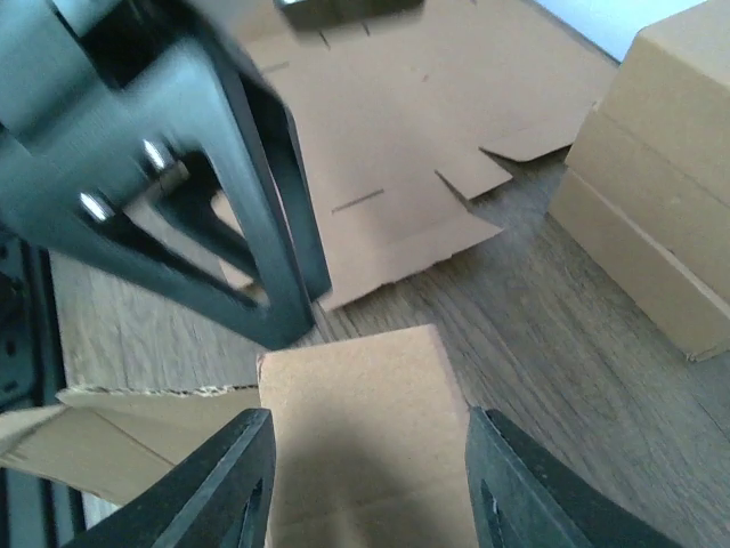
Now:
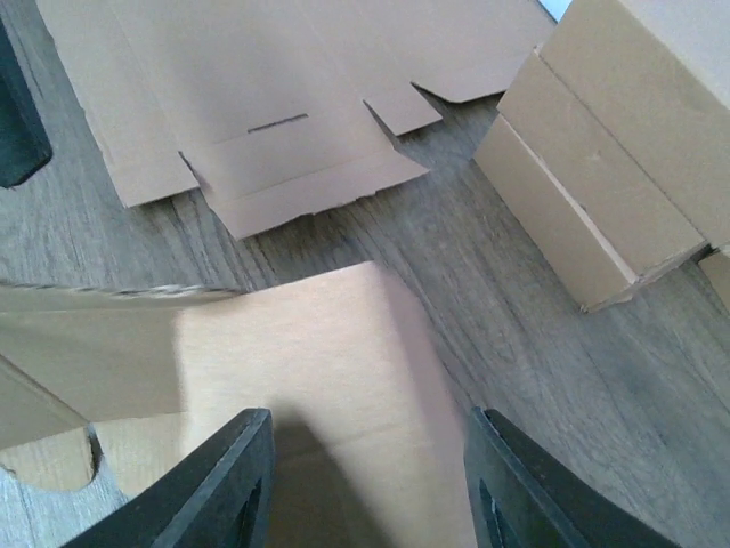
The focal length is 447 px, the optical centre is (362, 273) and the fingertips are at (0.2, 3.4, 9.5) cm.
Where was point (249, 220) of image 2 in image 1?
[336, 293]
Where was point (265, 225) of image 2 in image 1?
[350, 296]
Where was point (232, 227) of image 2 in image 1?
[321, 300]
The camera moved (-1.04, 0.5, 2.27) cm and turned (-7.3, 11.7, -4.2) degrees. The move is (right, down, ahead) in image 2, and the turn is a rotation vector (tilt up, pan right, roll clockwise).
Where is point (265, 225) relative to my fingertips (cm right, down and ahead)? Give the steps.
Same point in image 1: (350, 296)
Lens distortion: small
Without the rotation = (350, 296) rotated by (7.3, -11.7, 4.2) degrees = (257, 234)
Disparity in y = 234 − 225 = 9 px, too small to triangulate
Depth by eye ≈ 33.0 cm
Right of the camera = (x − centre x) × depth ÷ focal length = (265 − 362) × 33.0 ÷ 447 = -7.2 cm
Down from the camera = (y − centre y) × depth ÷ focal length = (225 − 273) × 33.0 ÷ 447 = -3.5 cm
From the fingertips = (right, down, depth) − fingertips = (-7.2, -3.5, 33.0) − (0.2, 3.4, 9.5) = (-7.4, -6.9, 23.5) cm
Between the fingers? no
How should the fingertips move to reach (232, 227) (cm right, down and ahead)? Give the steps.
Same point in image 1: (321, 300)
Lens distortion: small
Without the rotation = (321, 300) rotated by (7.3, -11.7, 4.2) degrees = (226, 236)
Disparity in y = 236 − 227 = 9 px, too small to triangulate
Depth by eye ≈ 33.2 cm
Right of the camera = (x − centre x) × depth ÷ focal length = (232 − 362) × 33.2 ÷ 447 = -9.7 cm
Down from the camera = (y − centre y) × depth ÷ focal length = (227 − 273) × 33.2 ÷ 447 = -3.4 cm
From the fingertips = (right, down, depth) − fingertips = (-9.7, -3.4, 33.2) − (0.2, 3.4, 9.5) = (-9.9, -6.8, 23.7) cm
Between the fingers? no
